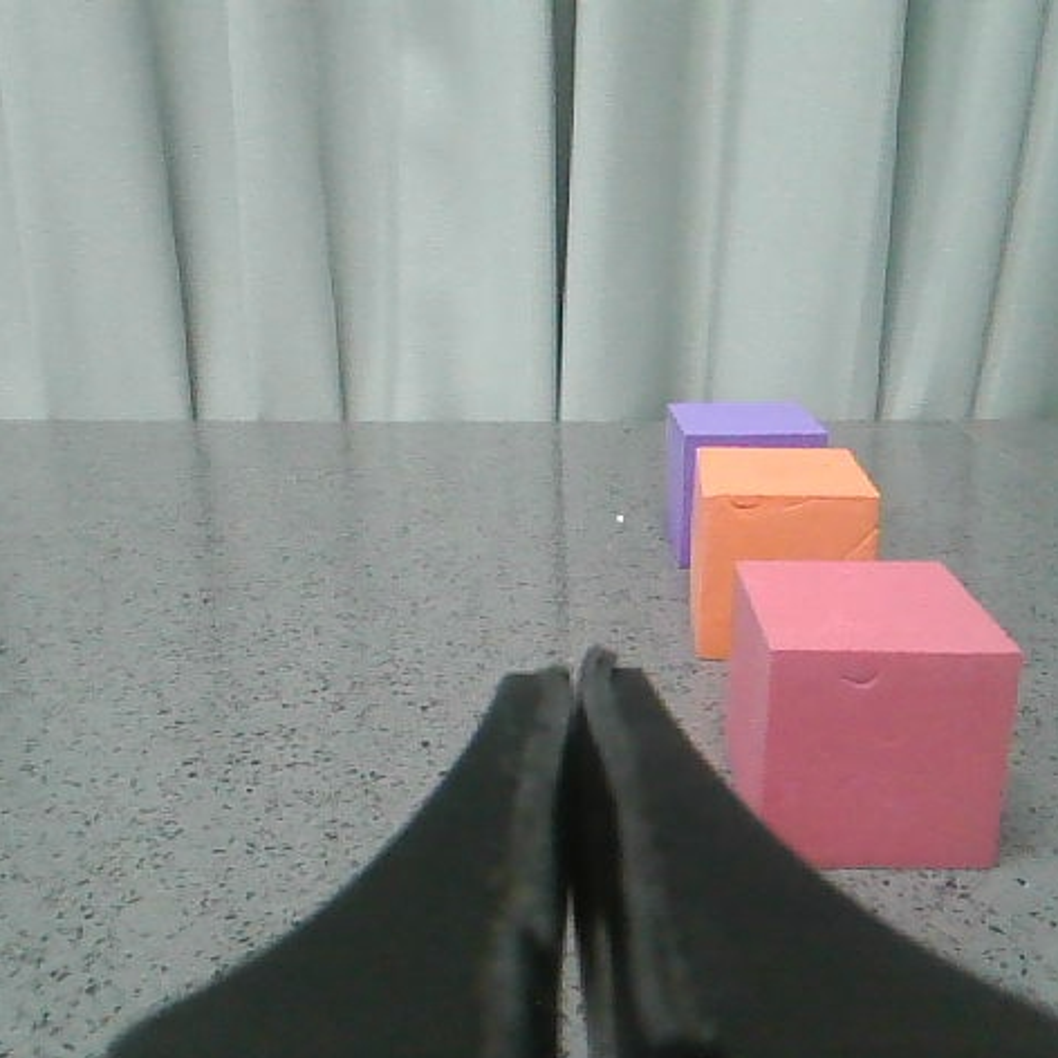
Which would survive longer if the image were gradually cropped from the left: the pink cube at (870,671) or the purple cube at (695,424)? the pink cube
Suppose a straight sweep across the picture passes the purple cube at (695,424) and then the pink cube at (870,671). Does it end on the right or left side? right
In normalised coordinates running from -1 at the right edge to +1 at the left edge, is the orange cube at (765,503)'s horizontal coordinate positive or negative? negative
